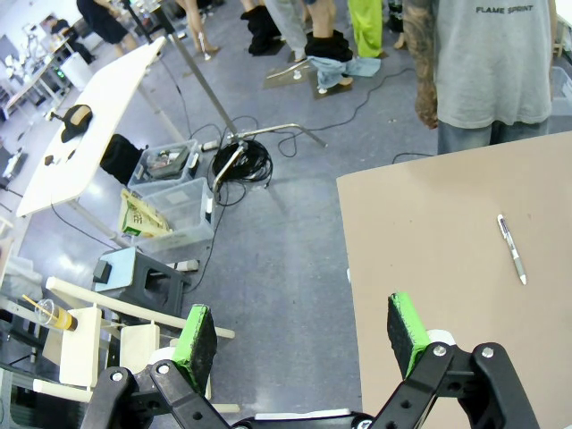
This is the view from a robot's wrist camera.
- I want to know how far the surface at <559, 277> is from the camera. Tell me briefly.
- Maybe 0.42 meters.
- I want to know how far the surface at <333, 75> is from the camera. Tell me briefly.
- Maybe 2.09 meters.
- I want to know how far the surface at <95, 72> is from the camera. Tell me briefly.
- Maybe 4.74 meters.
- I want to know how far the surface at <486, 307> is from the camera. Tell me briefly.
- Maybe 0.46 meters.
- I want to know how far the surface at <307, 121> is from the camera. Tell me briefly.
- Maybe 2.11 meters.
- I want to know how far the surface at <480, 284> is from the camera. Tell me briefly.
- Maybe 0.48 meters.
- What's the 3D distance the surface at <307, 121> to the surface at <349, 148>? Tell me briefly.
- About 0.41 meters, straight-line.
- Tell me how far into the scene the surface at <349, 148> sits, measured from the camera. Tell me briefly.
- Estimated at 1.87 meters.
